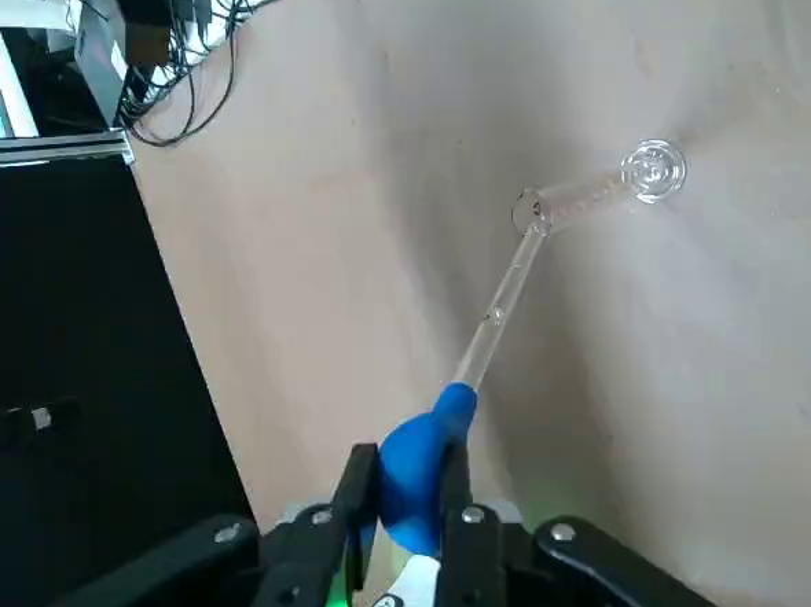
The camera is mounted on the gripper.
[request] Is the cylinder @ (590, 195) sitting left or right of the fingertips? Tell me briefly.
[reply] It's right for the cylinder @ (590, 195).
[request] distance gripper fingertips→the pipette @ (498, 311)? Tell me briefly.
[reply] 10.0 cm, roughly.
[request] How far away along the pointing direction is the cylinder @ (590, 195) from the gripper fingertips? Tell me briefly.
[reply] About 26.1 cm, forward only.
